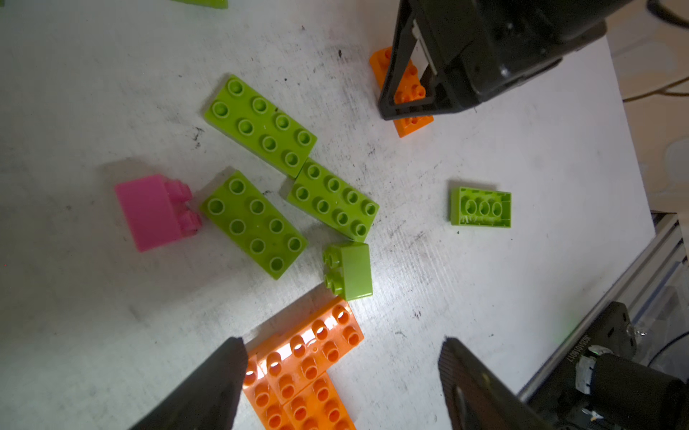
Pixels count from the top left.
Query: What's the tool-frame vertical offset between the gripper's line and the small pink brick @ [153, 212]? No need to be exact.
Result: 37 mm up
Query: How far left or right of the fingertips is the small pink brick @ [153, 212]? No need to be exact.
Result: 90 mm to the left
Query: How far in front of the end effector tip, along its axis, is the small pink brick @ [153, 212]? No need to be exact.
Result: 40 mm
